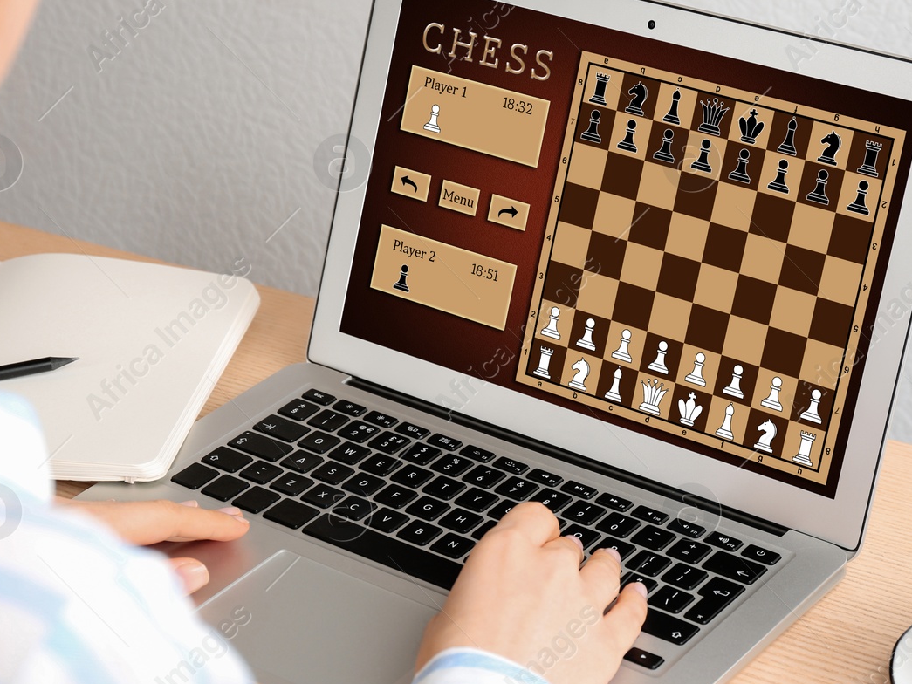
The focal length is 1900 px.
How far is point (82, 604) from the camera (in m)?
0.598
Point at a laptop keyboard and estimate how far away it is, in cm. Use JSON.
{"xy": [458, 507], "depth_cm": 86.5}
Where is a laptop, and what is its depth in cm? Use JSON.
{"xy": [578, 335], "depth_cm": 90.4}
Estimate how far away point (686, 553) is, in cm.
84.2
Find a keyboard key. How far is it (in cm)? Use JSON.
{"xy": [385, 550], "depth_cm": 83.5}
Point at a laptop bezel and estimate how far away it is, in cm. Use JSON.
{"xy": [587, 428], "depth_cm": 90.5}
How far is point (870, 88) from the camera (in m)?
0.829
